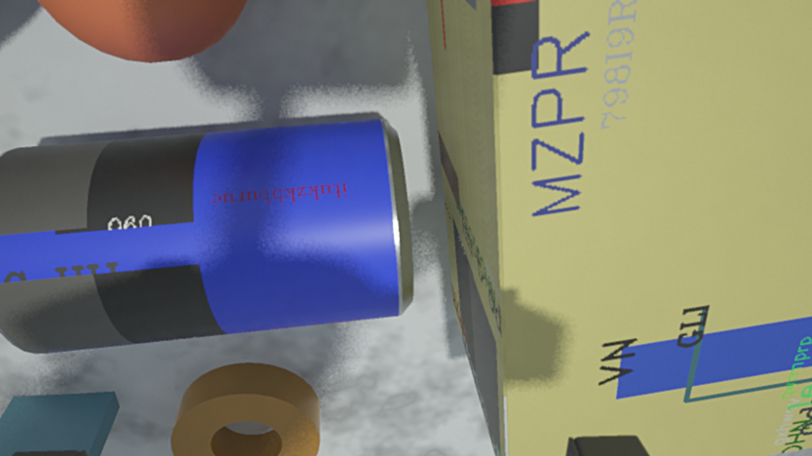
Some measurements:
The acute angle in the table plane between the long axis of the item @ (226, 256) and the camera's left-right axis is 3°.
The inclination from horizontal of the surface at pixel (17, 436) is 90°.
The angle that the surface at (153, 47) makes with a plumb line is 41°.
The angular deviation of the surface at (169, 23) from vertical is 53°.
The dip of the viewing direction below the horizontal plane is 58°.
